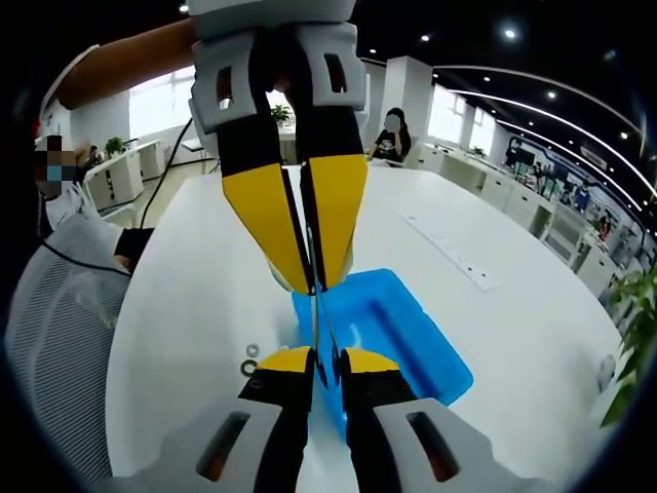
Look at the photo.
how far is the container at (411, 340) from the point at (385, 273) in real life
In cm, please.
8.4 centimeters
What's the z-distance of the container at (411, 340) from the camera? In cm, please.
21.4 centimeters
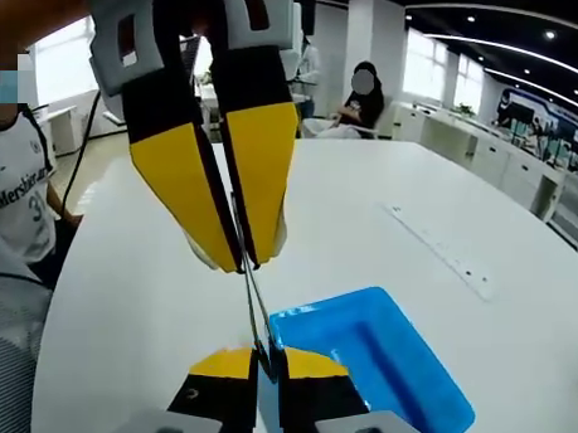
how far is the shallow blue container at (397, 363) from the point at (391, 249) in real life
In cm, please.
20.6 centimeters
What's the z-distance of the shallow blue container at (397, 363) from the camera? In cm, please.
21.4 centimeters
